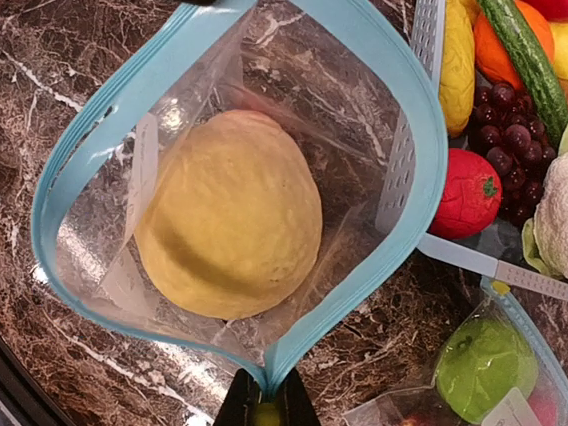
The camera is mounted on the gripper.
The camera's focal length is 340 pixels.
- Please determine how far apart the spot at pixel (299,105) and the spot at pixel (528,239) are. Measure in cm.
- 19.3 cm
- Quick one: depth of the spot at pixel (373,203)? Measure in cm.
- Maybe 25.1 cm.
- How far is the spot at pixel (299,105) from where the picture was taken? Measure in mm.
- I'd say 254 mm.
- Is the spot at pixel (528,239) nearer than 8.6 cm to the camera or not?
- No
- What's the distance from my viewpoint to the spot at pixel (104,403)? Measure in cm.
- 22.2 cm.
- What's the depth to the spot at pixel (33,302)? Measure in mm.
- The depth is 225 mm.
